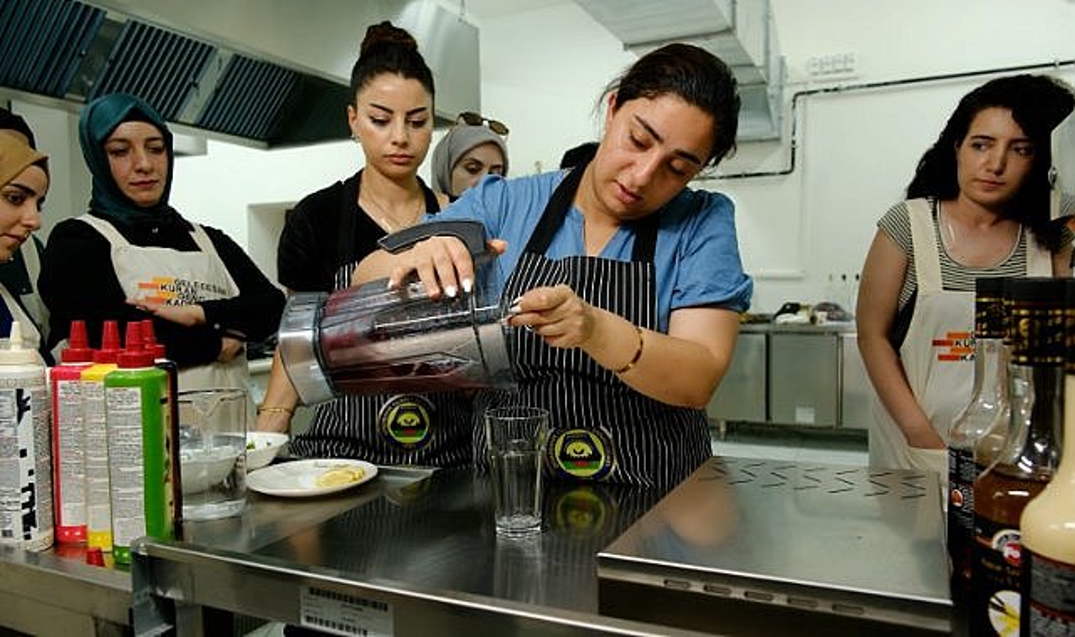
Q: What's the physical length of the blender pitcher at (396,334)? Answer in a sentence.
A: The span of the blender pitcher at (396,334) along its longest direction is 0.9 feet.
Q: the blender pitcher at (396,334), width
Answer in a sentence.
A: The real width of the blender pitcher at (396,334) is roughly 0.7 feet.
Q: How much does the glass cup on counter at (517,468) measure along its longest side? Answer in a sentence.
A: Measured along its longest side, the glass cup on counter at (517,468) is about 0.5 feet.
Q: Which is the more distant of the black and white striped apron at (589,388) and the glass cup on counter at (517,468)? Answer in a sentence.
A: Between the black and white striped apron at (589,388) and the glass cup on counter at (517,468), the greater distance from the camera belongs to the black and white striped apron.
Q: Please report the distance between the lens and the blender pitcher at (396,334). Answer in a sentence.
A: Seen from the camera, the blender pitcher at (396,334) lies at a depth of 4.3 feet.
Q: What's the spatial distance between the black and white striped apron at (589,388) and the white plate at (306,476)? Answer in a sentence.
A: The real-world distance between the black and white striped apron at (589,388) and the white plate at (306,476) is approximately 1.4 feet.
Q: How long is the white plate at (306,476), as best you can tell? Answer in a sentence.
A: In real life, the white plate at (306,476) is about 0.6 feet long.
